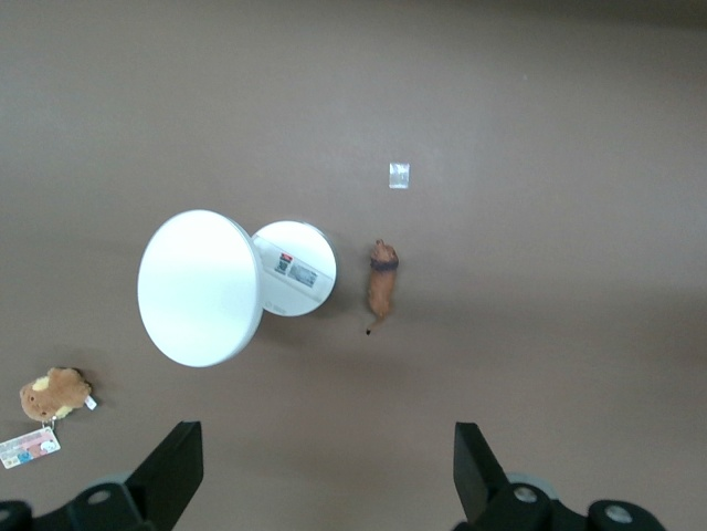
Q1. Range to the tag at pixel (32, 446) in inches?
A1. I'd say 23.2 inches.

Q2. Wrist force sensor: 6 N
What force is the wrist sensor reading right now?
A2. The wrist force sensor reads 6 N.

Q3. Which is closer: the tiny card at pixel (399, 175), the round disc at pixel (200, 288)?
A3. The round disc.

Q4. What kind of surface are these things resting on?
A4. A plain, smooth, greyish-brown surface

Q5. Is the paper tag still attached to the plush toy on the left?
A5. Yes, the printed tag still appears to be attached to the plush toy.

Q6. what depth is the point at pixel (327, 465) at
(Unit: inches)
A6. It's about 23.4 inches away.

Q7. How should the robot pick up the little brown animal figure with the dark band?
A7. Grip it gently around the body

